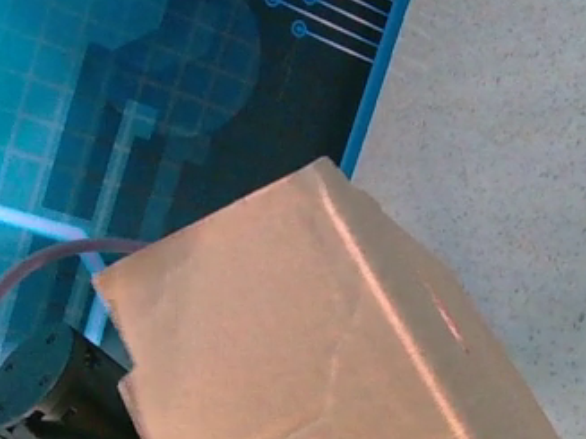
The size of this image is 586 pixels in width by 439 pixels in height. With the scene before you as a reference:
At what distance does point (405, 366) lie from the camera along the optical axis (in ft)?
0.347

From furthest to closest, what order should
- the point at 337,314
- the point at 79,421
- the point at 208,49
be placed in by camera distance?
the point at 208,49, the point at 79,421, the point at 337,314

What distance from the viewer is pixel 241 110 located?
0.796 metres

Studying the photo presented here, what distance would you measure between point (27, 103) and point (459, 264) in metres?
0.462

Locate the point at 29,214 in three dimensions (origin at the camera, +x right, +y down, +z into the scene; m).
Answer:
(-0.272, -0.004, 0.734)

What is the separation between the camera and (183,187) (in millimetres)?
783

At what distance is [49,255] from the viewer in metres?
0.735

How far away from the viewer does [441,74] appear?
0.659 meters

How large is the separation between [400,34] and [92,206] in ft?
1.234

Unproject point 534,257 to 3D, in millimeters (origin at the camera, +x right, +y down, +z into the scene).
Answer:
(158, 25, 456)

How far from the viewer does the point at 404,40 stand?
762mm

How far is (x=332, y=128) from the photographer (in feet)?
2.740

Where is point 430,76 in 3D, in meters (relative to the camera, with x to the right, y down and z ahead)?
(0.130, -0.133, 0.678)

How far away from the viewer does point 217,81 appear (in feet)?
2.574

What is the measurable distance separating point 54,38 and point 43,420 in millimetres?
529

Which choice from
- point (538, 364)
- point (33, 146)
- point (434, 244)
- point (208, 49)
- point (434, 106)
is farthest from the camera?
point (208, 49)

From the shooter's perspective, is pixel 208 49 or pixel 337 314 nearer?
pixel 337 314

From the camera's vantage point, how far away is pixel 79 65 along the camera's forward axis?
738 mm

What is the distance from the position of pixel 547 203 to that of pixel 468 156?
118 mm

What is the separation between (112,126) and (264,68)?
7.01 inches

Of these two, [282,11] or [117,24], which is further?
[282,11]

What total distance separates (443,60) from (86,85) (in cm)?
35.8

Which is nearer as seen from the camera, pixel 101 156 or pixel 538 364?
pixel 538 364
